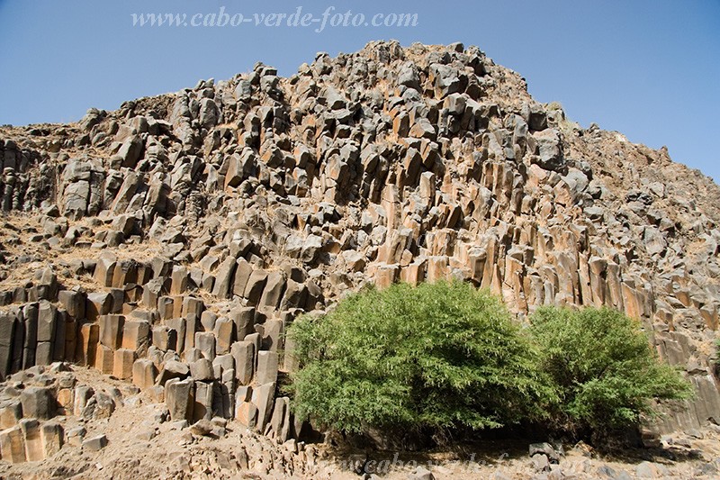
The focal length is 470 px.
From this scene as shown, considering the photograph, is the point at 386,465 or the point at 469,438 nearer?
the point at 386,465

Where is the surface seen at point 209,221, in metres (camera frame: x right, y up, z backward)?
(-9.47, 1.13, -29.83)

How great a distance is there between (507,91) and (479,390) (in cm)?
3594

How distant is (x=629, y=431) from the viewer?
2489 cm

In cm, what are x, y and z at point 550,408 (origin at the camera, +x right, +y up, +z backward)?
(988, -873, -2464)

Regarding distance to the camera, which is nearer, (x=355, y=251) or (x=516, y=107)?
(x=355, y=251)

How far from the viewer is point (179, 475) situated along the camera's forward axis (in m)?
15.5

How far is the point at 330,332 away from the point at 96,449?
33.8ft

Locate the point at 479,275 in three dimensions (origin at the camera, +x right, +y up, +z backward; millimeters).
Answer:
(7993, -2353, -31828)

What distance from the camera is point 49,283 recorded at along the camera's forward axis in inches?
811

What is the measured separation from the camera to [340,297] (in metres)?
28.7

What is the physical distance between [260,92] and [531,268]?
25492 mm

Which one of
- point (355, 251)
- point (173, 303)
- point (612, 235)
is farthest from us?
point (612, 235)

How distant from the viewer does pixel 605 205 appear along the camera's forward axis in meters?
43.3

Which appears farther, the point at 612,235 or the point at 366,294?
the point at 612,235

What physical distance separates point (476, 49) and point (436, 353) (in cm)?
3798

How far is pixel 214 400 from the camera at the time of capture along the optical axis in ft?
65.2

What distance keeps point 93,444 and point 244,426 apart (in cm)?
569

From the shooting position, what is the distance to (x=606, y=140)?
59281mm

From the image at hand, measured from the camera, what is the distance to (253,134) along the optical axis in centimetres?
3566

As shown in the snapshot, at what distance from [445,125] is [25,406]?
33828 mm

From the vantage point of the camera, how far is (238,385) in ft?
69.1

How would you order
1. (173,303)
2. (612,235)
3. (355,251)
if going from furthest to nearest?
1. (612,235)
2. (355,251)
3. (173,303)
